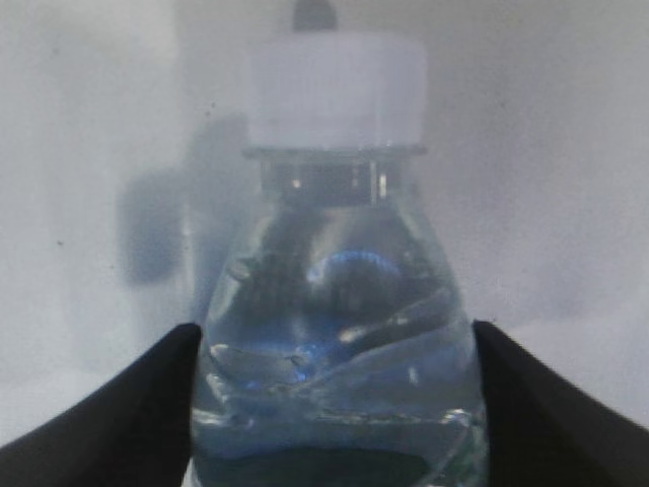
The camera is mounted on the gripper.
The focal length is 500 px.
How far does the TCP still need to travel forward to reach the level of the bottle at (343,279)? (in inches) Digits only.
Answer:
0.3
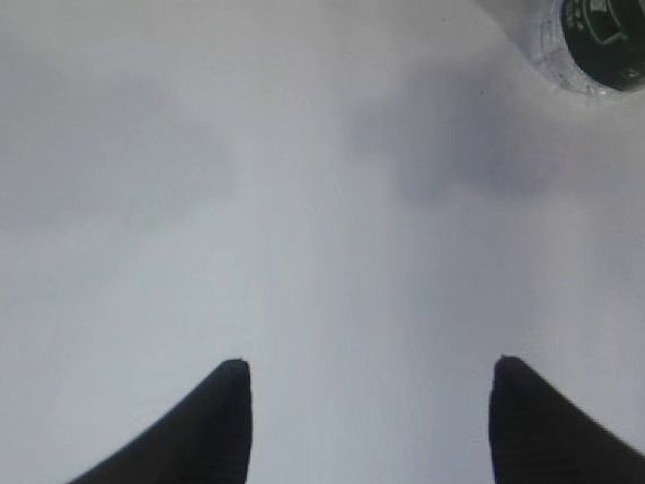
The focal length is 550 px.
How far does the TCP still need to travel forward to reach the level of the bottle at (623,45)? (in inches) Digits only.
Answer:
4.8
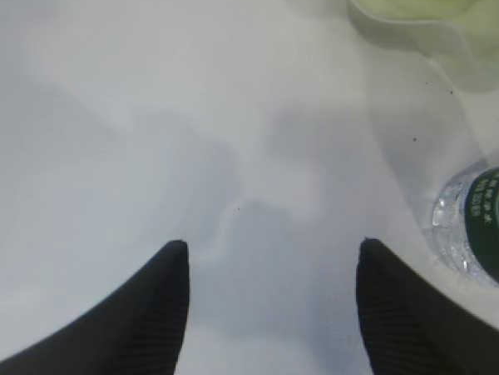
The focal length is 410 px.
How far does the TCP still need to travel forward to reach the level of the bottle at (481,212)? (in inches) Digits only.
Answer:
2.6
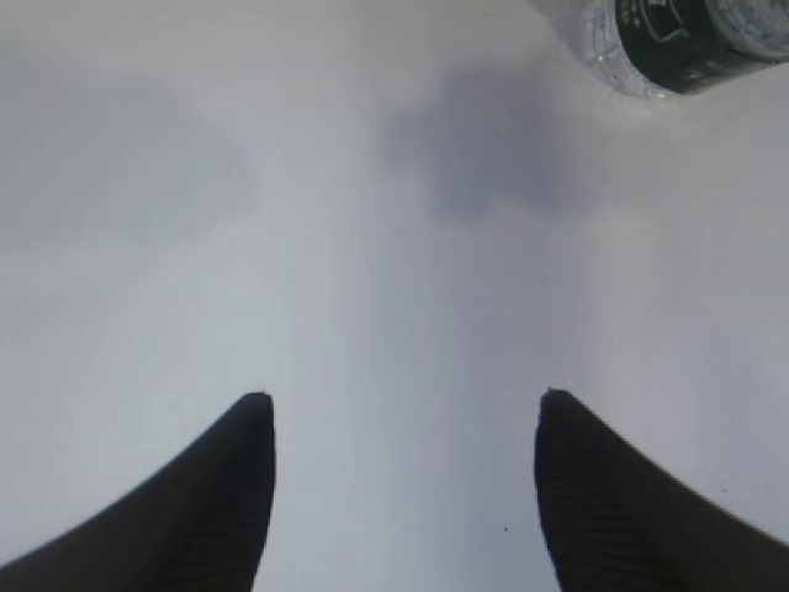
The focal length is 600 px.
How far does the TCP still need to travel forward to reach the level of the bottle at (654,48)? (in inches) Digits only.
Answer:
5.4
